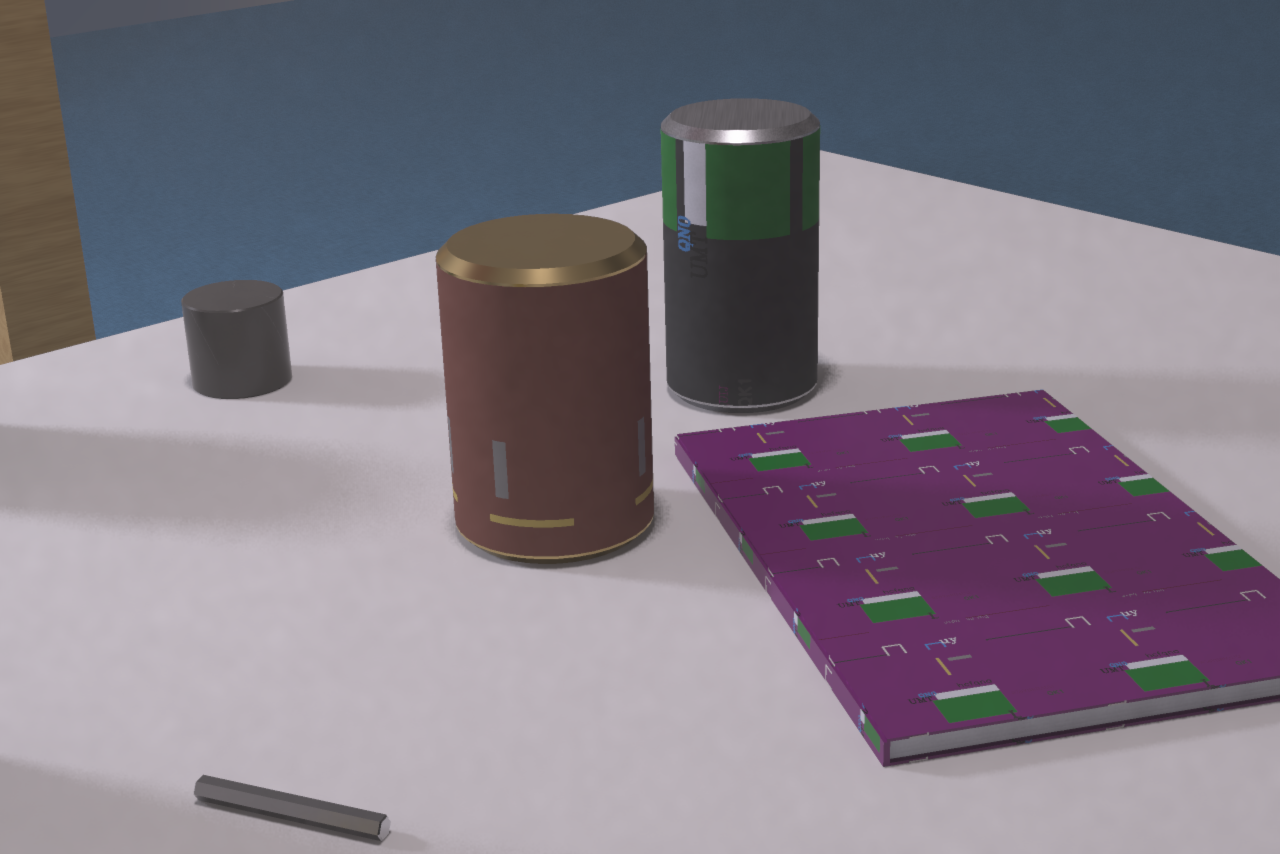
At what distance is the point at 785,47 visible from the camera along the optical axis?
4.634m

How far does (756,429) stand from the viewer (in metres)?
0.731

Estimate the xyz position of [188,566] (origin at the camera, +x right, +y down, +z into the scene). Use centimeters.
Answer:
(-16.2, 5.0, 65.3)

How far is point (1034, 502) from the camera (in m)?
0.661

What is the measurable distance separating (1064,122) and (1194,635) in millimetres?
3395

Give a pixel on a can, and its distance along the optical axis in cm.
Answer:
(741, 253), 74.0 cm

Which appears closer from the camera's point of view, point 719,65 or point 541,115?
point 541,115

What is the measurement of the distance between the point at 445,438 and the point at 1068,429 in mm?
254

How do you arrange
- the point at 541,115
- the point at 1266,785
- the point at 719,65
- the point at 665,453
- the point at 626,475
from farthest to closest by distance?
the point at 719,65
the point at 541,115
the point at 665,453
the point at 626,475
the point at 1266,785

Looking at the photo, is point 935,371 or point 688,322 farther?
point 935,371

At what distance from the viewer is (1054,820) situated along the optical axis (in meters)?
0.496

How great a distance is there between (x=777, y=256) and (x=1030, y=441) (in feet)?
0.416

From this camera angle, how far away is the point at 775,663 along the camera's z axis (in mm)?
578

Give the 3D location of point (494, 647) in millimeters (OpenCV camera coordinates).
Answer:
(-47, 72, 593)

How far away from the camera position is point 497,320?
61.0 centimetres

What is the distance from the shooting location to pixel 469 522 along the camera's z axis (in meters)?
0.652

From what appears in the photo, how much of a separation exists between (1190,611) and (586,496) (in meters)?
0.205

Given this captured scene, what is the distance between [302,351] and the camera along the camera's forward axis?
857mm
